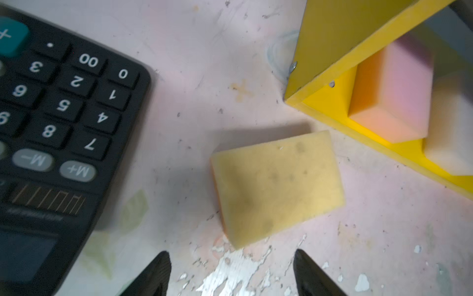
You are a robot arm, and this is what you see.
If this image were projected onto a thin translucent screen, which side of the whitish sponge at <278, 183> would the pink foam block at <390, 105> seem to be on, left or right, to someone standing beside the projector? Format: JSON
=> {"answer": "right"}
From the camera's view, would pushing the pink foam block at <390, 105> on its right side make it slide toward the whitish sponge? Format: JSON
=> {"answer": "yes"}
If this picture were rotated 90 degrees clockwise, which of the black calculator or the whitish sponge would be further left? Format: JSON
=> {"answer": "the whitish sponge"}
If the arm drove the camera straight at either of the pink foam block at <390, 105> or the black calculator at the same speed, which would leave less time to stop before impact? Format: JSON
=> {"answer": "the black calculator"}
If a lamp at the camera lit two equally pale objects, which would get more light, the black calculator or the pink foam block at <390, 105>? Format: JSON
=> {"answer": "the black calculator"}
